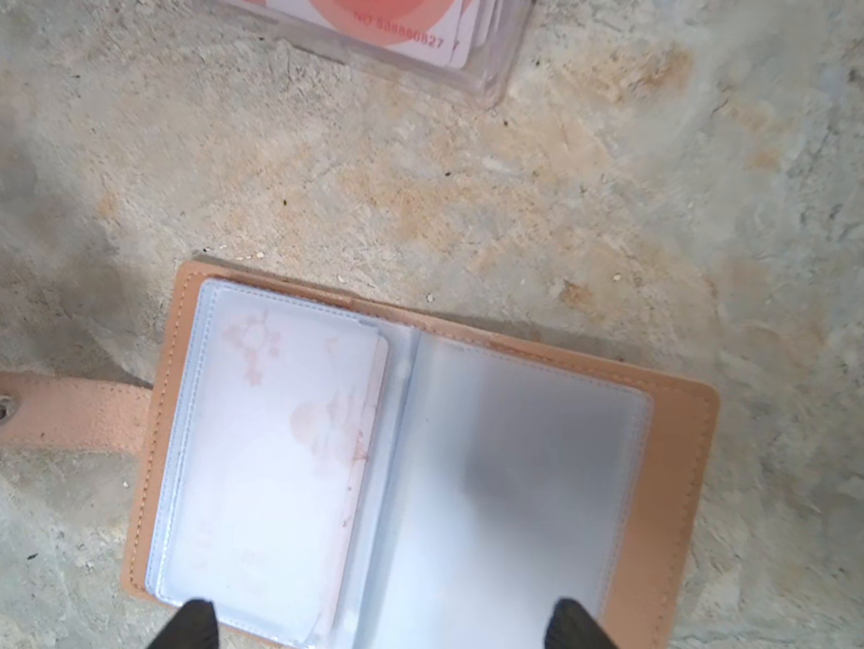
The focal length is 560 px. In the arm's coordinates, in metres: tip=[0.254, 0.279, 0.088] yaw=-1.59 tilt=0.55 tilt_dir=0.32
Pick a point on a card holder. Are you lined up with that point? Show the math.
Card holder: at (407, 476)
Spot straight below the gripper: (424, 505)
Offset right in the image ≈ -0.005 m
Offset up in the image ≈ 0.008 m
Image right, in the arm's axes = (cos(yaw), sin(yaw)) = (cos(-1.59), sin(-1.59)) = (-0.019, -1.000)
Image up, in the arm's axes = (-sin(yaw), cos(yaw)) = (1.000, -0.019)
Move = offset right × image right + offset up × image up = -0.005 × (-0.019, -1.000) + 0.008 × (1.000, -0.019) = (0.008, 0.005) m
Goal = tip + move = (0.254, 0.279) + (0.008, 0.005) = (0.262, 0.284) m
Length of the move = √(0.008² + 0.005²) = 0.009 m
Lined up (within 0.02 m)? 0.009 < 0.02, so yes
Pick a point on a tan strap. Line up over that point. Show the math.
Tan strap: at (62, 414)
Spot straight below the gripper: (424, 505)
Offset right in the image ≈ -0.124 m
Offset up in the image ≈ 0.021 m
Image right, in the arm's axes = (cos(yaw), sin(yaw)) = (cos(-1.59), sin(-1.59)) = (-0.019, -1.000)
Image up, in the arm's axes = (-sin(yaw), cos(yaw)) = (1.000, -0.019)
Move = offset right × image right + offset up × image up = -0.124 × (-0.019, -1.000) + 0.021 × (1.000, -0.019) = (0.023, 0.124) m
Goal = tip + move = (0.254, 0.279) + (0.023, 0.124) = (0.277, 0.403) m
Length of the move = √(0.023² + 0.124²) = 0.126 m
Lined up before the move (within 0.02 m)? 0.126 ≥ 0.02, so no
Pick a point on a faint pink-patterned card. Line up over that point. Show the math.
Faint pink-patterned card: at (274, 442)
Spot straight below the gripper: (424, 505)
Offset right in the image ≈ -0.046 m
Offset up in the image ≈ 0.015 m
Image right, in the arm's axes = (cos(yaw), sin(yaw)) = (cos(-1.59), sin(-1.59)) = (-0.019, -1.000)
Image up, in the arm's axes = (-sin(yaw), cos(yaw)) = (1.000, -0.019)
Move = offset right × image right + offset up × image up = -0.046 × (-0.019, -1.000) + 0.015 × (1.000, -0.019) = (0.016, 0.046) m
Goal = tip + move = (0.254, 0.279) + (0.016, 0.046) = (0.270, 0.325) m
Length of the move = √(0.016² + 0.046²) = 0.049 m
Lined up before the move (within 0.02 m)? 0.049 ≥ 0.02, so no
